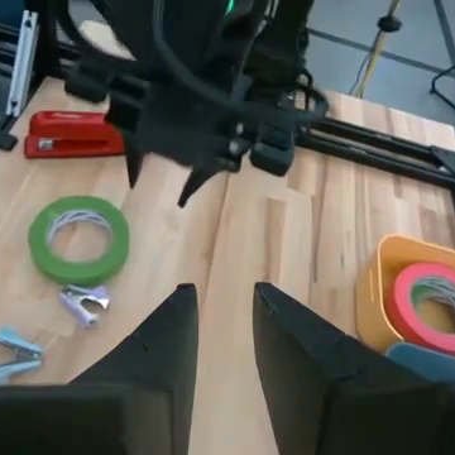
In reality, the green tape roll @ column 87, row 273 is 5 inches wide.
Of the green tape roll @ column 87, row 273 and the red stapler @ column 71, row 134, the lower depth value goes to the green tape roll.
